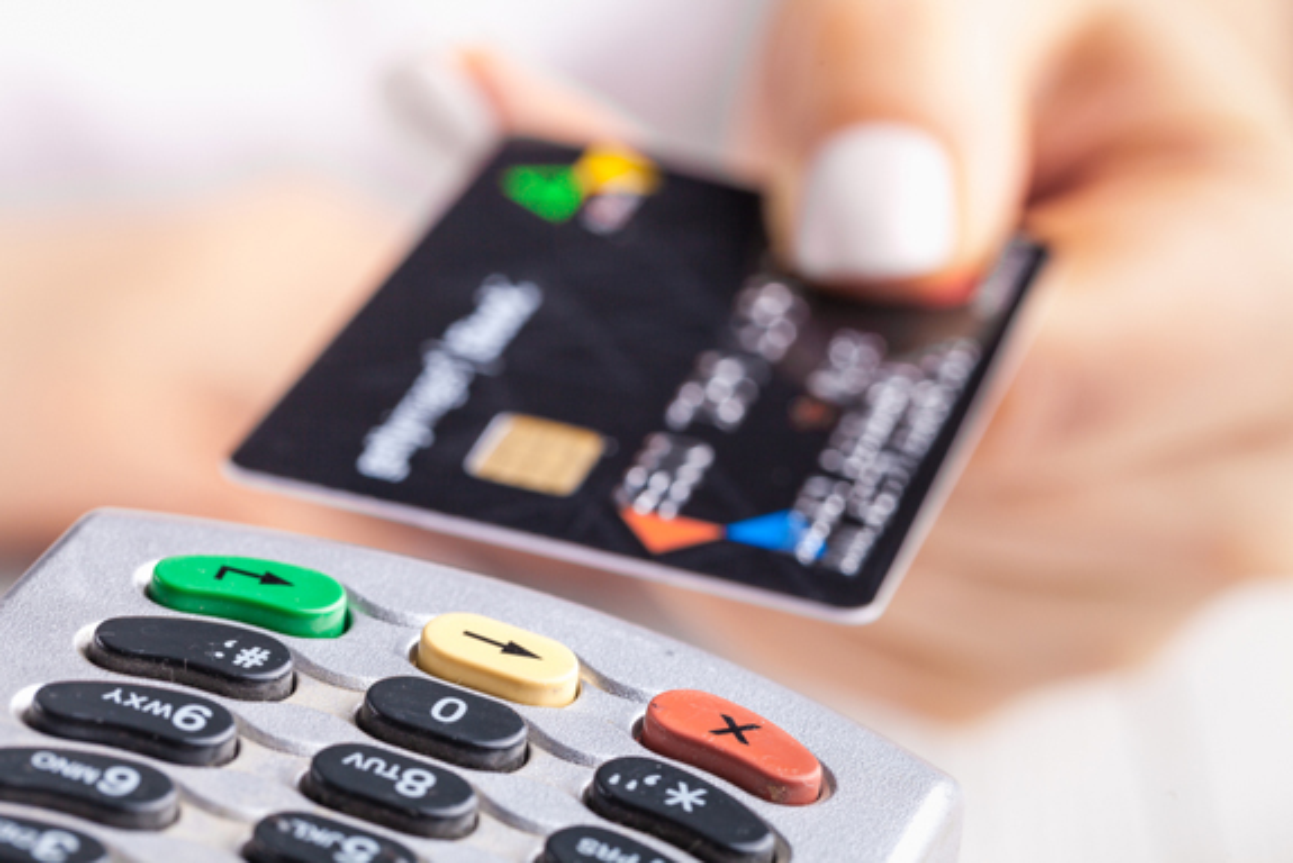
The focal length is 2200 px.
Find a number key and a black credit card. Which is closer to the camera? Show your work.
Number key: pixel (138, 720), depth ≈ 14.7 cm
Black credit card: pixel (646, 389), depth ≈ 20.0 cm
Comparison: 14.7 < 20.0
Answer: number key
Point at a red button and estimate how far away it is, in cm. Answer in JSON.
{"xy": [731, 745], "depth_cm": 15.3}
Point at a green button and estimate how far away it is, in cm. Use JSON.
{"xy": [252, 594], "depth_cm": 15.9}
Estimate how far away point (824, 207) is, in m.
0.214
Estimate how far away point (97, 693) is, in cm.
14.8
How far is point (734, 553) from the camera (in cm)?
18.1
